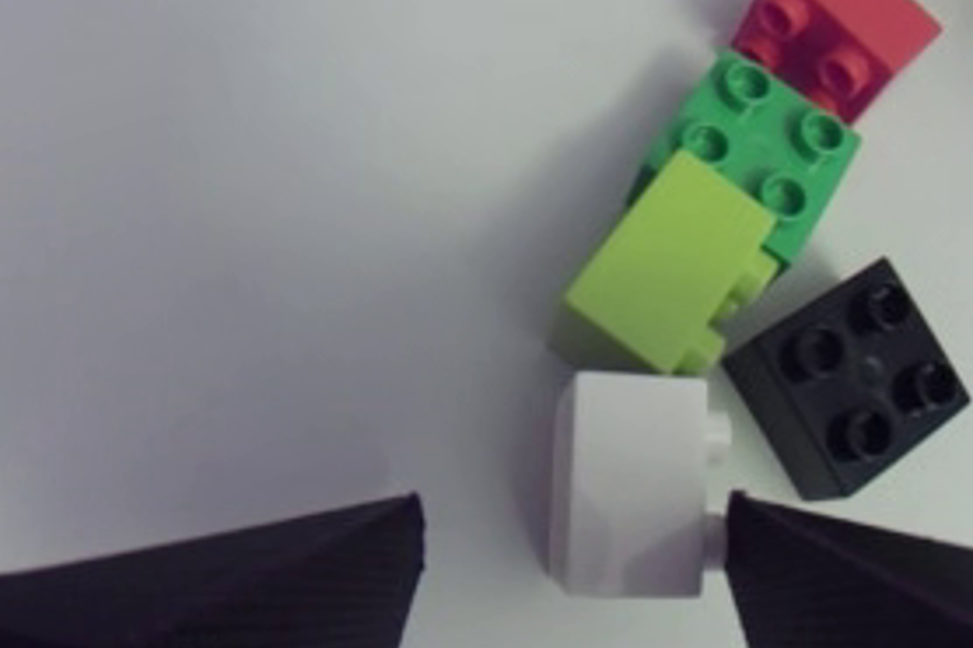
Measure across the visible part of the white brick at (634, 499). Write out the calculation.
Real span ≈ 3.2 cm
Edges: (628, 596), (644, 376)
Apparent span = √((644 − 628)² + (596 − 376)²) = 221 px
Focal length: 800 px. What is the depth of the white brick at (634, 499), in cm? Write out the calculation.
Distance = focal length × real span ÷ apparent span = 800 × 3.2 ÷ 221 = 11.6 cm
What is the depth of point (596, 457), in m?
0.113
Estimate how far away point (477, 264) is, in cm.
14.7
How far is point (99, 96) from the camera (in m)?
0.146
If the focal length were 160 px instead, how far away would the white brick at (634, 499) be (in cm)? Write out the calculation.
Distance = focal length × real span ÷ apparent span = 160 × 3.2 ÷ 221 = 2.3 cm
